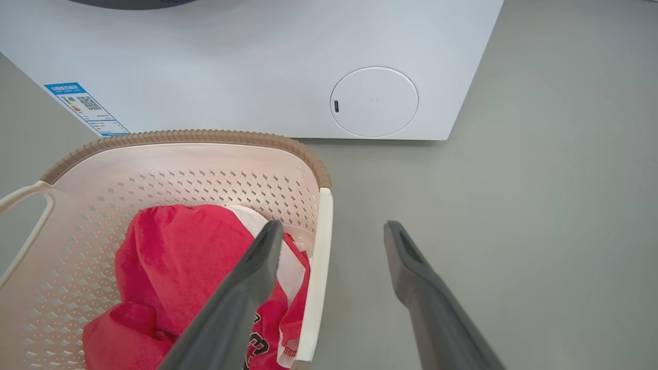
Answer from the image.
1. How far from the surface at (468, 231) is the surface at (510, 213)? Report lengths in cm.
roughly 6.6 centimeters
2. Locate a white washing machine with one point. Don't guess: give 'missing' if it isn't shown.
(232, 61)
